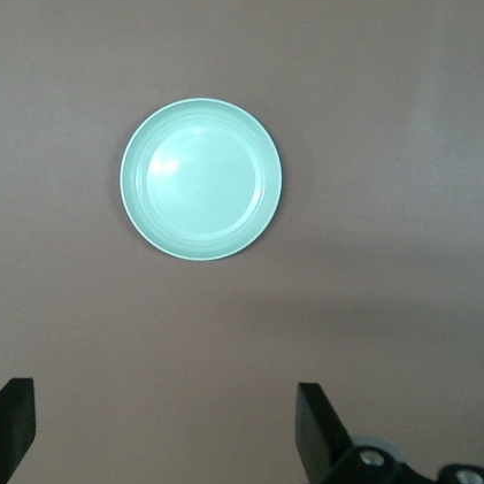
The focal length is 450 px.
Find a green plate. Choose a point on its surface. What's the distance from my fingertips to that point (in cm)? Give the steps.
Where the fingertips would meet: pixel (166, 404), depth ≈ 16.4 cm
Green plate: pixel (199, 176), depth ≈ 57.0 cm
Forward = object depth − fingertip depth = 57.0 − 16.4 = 40.6 cm
Right of the fingertips ≈ 1.7 cm
Down from the fingertips ≈ -13.8 cm
Straight-line distance = √(forward² + right² + down²) = √(40.6² + 1.7² + (-13.8)²) = 42.9 cm
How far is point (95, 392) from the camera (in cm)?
60.8
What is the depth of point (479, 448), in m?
0.604
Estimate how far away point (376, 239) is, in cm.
57.7
